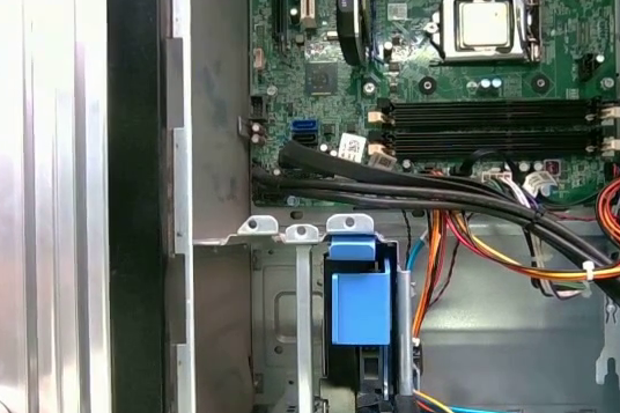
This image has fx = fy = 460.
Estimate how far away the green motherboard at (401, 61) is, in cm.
31.0
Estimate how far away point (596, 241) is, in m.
0.305
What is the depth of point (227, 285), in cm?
27.5
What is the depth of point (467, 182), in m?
0.250
